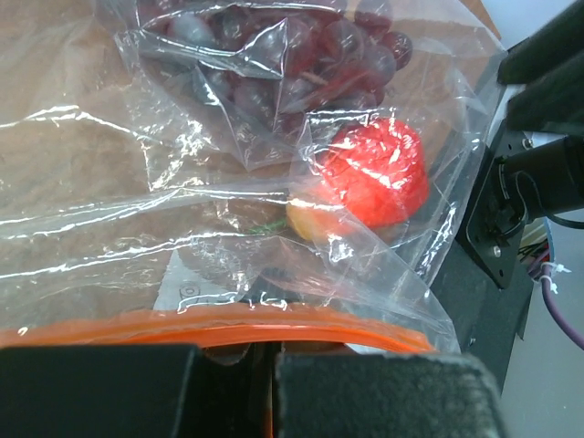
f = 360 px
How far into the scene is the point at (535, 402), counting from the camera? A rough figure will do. 30 cm
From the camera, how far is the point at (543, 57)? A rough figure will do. 15 cm
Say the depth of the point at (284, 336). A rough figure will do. 8 cm
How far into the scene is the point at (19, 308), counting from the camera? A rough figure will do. 12 cm
